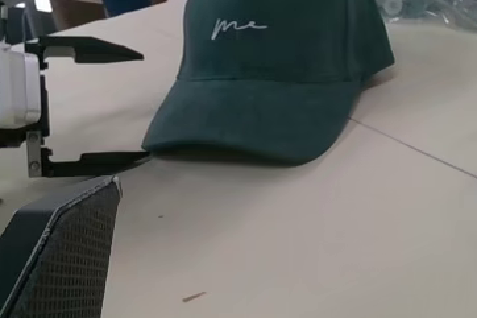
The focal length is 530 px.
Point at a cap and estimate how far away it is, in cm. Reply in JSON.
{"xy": [286, 34], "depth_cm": 43.2}
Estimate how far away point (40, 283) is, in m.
0.067
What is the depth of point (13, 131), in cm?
34.0
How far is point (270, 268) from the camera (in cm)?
28.6
